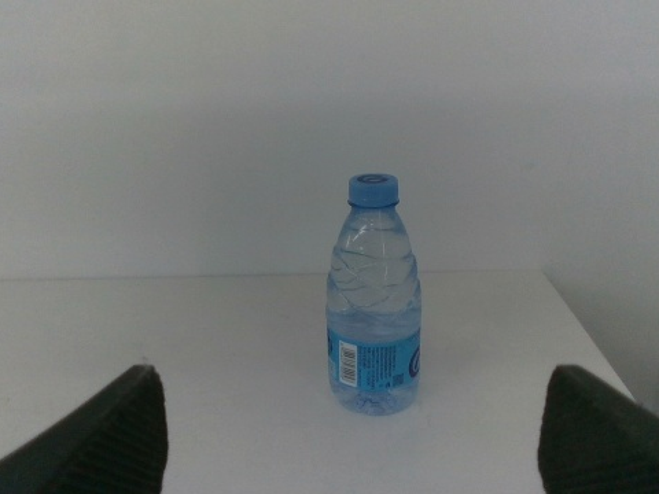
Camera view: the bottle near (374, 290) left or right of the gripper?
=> Looks like right.
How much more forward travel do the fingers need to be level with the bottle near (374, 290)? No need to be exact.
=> The bottle near (374, 290) is 0.26 meters ahead.
